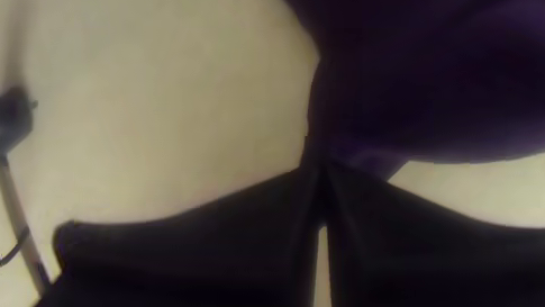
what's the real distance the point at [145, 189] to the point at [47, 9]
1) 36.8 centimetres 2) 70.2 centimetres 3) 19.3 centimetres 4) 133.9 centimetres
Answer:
3) 19.3 centimetres
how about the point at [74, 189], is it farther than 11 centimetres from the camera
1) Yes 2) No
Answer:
1) Yes
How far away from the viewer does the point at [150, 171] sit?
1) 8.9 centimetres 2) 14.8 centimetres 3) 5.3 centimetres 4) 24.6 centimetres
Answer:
4) 24.6 centimetres
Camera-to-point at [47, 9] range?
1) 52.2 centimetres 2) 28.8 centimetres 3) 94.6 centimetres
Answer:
2) 28.8 centimetres
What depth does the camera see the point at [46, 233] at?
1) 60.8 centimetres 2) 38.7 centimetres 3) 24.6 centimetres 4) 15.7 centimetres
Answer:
3) 24.6 centimetres
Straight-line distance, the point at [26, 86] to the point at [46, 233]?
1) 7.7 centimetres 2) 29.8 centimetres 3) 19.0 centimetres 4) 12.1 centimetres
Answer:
4) 12.1 centimetres
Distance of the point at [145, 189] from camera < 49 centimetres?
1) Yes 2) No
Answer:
1) Yes
